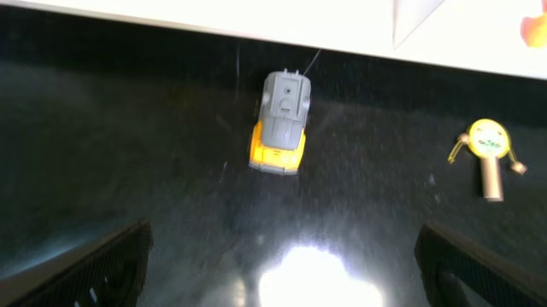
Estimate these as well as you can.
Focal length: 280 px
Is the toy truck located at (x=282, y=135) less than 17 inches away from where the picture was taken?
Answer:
Yes
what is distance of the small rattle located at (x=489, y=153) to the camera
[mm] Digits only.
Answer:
355
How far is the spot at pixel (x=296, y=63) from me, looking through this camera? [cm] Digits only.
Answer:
36.1
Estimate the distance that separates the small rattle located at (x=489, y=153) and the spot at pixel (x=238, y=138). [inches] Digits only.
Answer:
12.8
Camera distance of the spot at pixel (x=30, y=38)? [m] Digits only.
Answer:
0.338
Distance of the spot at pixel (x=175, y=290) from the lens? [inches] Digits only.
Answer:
12.0
